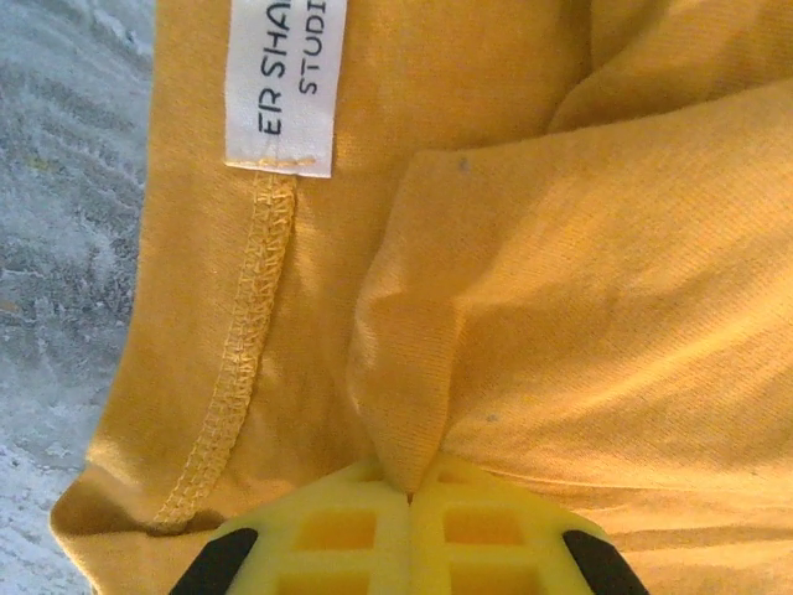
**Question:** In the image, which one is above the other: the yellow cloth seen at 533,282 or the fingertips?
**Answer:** the yellow cloth seen at 533,282

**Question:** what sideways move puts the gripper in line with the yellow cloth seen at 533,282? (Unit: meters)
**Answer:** right: 0.019m

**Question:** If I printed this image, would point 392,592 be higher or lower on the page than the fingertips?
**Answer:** lower

